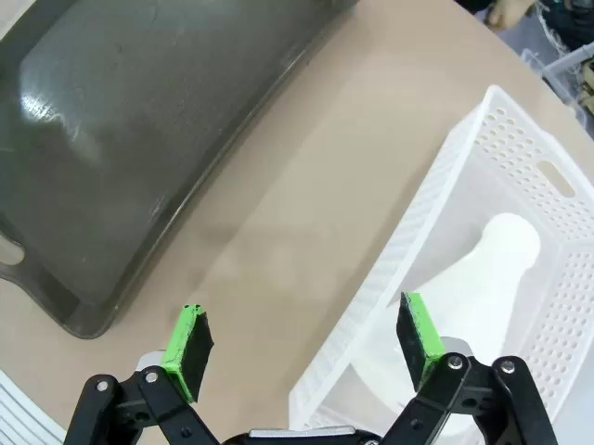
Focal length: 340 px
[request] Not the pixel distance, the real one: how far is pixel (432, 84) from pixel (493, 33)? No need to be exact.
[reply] That's roughly 14 cm.
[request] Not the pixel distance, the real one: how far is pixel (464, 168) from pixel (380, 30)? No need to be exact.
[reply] That's roughly 16 cm.
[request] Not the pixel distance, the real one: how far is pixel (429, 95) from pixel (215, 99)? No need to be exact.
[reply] That's roughly 19 cm.
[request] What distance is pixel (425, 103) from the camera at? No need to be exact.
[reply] That's 28 cm.
